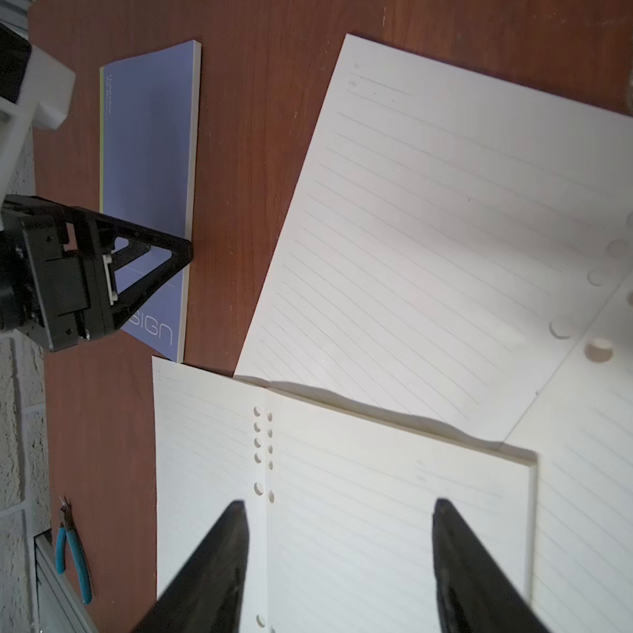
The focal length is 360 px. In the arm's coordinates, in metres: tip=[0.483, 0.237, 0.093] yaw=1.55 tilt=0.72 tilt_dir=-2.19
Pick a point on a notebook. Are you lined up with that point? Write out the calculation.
Notebook: at (146, 165)
Spot straight below the gripper: (453, 433)
Offset right in the image ≈ -0.253 m
Offset up in the image ≈ 0.147 m
Image right, in the arm's axes = (cos(yaw), sin(yaw)) = (cos(1.55), sin(1.55)) = (0.021, 1.000)
Image up, in the arm's axes = (-sin(yaw), cos(yaw)) = (-1.000, 0.021)
Move = offset right * image right + offset up * image up = -0.253 * (0.021, 1.000) + 0.147 * (-1.000, 0.021) = (-0.152, -0.250) m
Target = tip + move = (0.483, 0.237) + (-0.152, -0.250) = (0.331, -0.013) m
Distance to move = sqrt((-0.152)^2 + (-0.250)^2) = 0.293 m
Lined up (within 0.02 m)? 0.293 >= 0.02, so no
